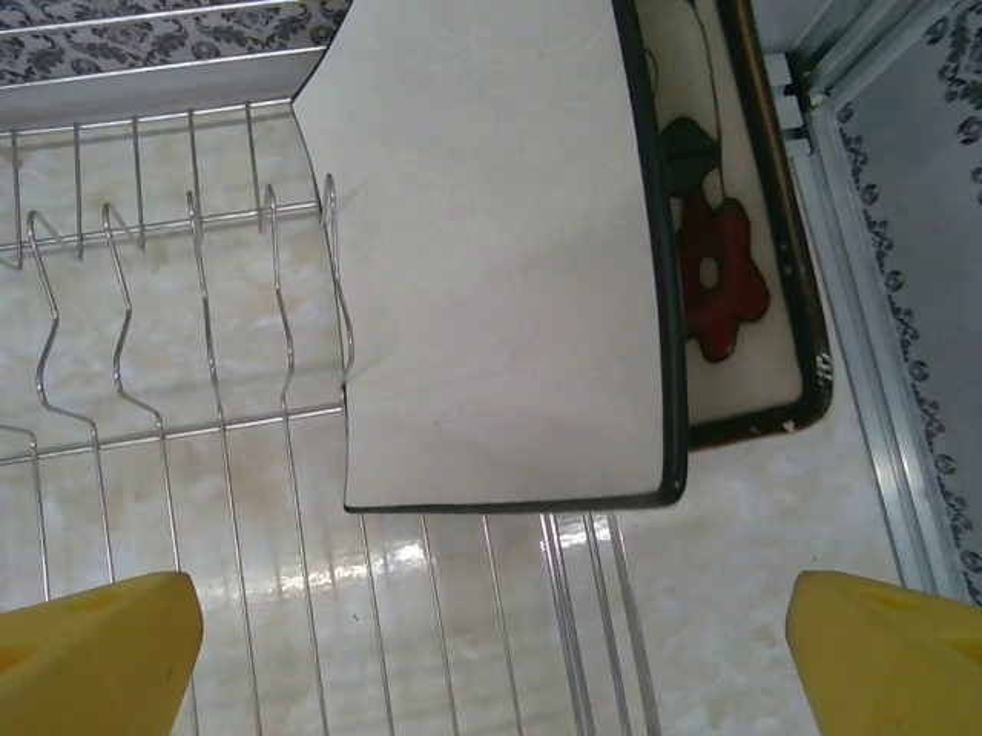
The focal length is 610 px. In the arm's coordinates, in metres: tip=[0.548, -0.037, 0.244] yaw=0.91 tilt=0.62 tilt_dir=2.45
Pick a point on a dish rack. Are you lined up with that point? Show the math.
Dish rack: pixel (172, 437)
Going straight down, the gripper lands at: (481, 516)
Gap right in the picture ≈ -0.164 m
Gap up in the picture ≈ 0.041 m
Picture right, in the arm's axes = (cos(yaw), sin(yaw)) = (cos(0.91), sin(0.91)) = (0.614, 0.790)
Picture up, in the arm's axes = (-sin(yaw), cos(yaw)) = (-0.790, 0.614)
Move = gap right × picture right + gap up × picture up = -0.164 × (0.614, 0.790) + 0.041 × (-0.790, 0.614) = (-0.133, -0.104) m
New position = tip + move = (0.548, -0.037) + (-0.133, -0.104) = (0.415, -0.141) m
Length of the move = √((-0.133)² + (-0.104)²) = 0.169 m
Lined up (within 0.02 m)? 0.169 ≥ 0.02, so no
